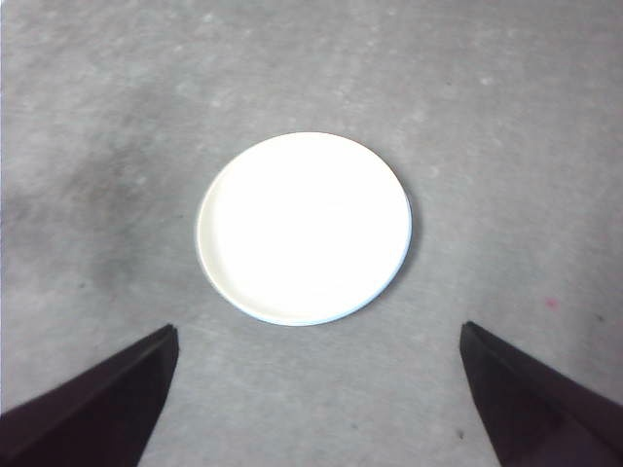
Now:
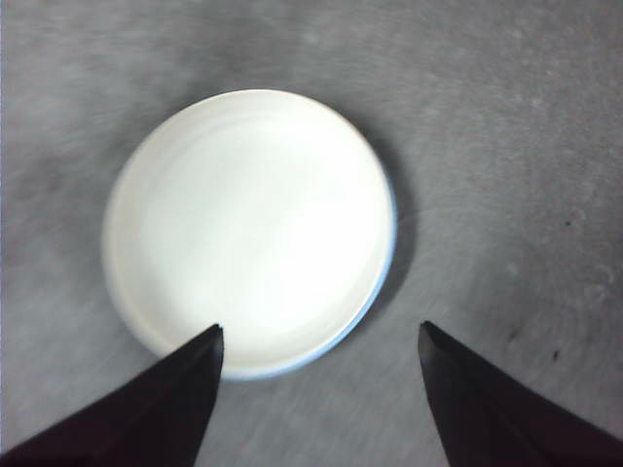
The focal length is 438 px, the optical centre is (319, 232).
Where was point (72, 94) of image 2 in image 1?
[37, 152]
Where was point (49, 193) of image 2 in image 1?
[18, 220]
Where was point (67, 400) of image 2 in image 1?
[36, 359]
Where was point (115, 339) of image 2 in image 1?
[76, 310]
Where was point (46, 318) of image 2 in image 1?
[17, 306]
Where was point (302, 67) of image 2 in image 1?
[211, 121]
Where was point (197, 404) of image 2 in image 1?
on the gripper
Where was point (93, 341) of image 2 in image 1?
[58, 314]
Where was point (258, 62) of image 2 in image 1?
[180, 121]
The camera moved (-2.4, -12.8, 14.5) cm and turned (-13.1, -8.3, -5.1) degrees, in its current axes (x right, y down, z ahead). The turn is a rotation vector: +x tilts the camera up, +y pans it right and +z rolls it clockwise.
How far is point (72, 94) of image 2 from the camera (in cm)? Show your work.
In image 1: (37, 152)
Lens distortion: small
Without the rotation = (37, 152) rotated by (13.1, 8.3, 5.1) degrees = (115, 30)
Shift in y = 30 - 94 = -64 px
Pixels from centre = 30 - 232 = -202 px
Depth = (focal length * move down - pixels from centre * move ahead) / shift = (438 * (-12.8) - (-202) * 14.5) / (-64) = (-5606.4 - (-2929)) / (-64) = -2677.4 / (-64) = 41.8 cm
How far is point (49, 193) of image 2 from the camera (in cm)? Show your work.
In image 1: (18, 220)
Lens distortion: small
Without the rotation = (18, 220) rotated by (13.1, 8.3, 5.1) degrees = (101, 99)
Shift in y = 99 - 193 = -94 px
Pixels from centre = 99 - 232 = -133 px
Depth = (focal length * move down - pixels from centre * move ahead) / shift = (438 * (-12.8) - (-133) * 14.5) / (-94) = (-5606.4 - (-1928.5)) / (-94) = -3677.9 / (-94) = 39.1 cm
